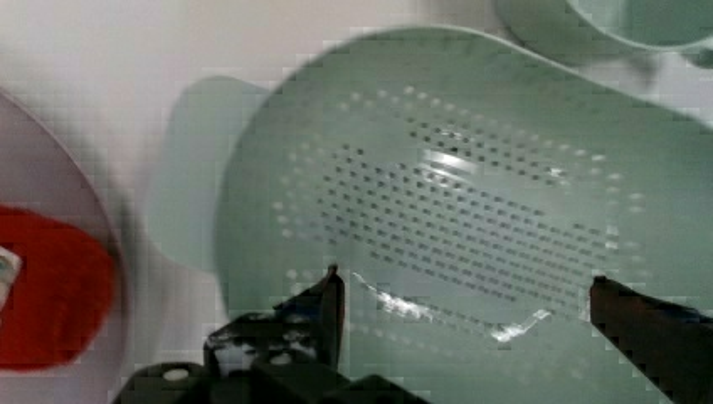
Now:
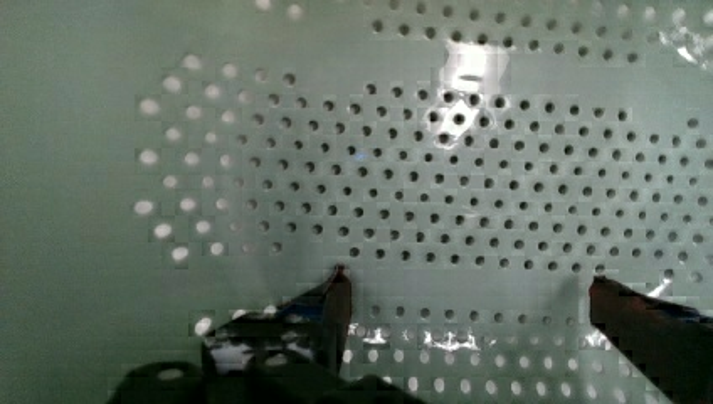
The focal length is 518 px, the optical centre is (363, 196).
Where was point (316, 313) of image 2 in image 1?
on the gripper
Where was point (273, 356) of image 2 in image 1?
on the gripper
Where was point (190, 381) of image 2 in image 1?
on the gripper
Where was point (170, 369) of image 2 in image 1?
on the gripper
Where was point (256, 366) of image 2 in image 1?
on the gripper
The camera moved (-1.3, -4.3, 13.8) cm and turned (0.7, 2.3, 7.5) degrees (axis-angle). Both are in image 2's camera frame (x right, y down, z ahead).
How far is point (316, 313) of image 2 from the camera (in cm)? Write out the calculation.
In image 1: it moves with the camera, so can't triangulate
Estimated depth ≈ 12.5 cm
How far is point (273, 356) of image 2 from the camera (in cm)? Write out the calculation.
In image 1: it moves with the camera, so can't triangulate
Estimated depth ≈ 10.4 cm
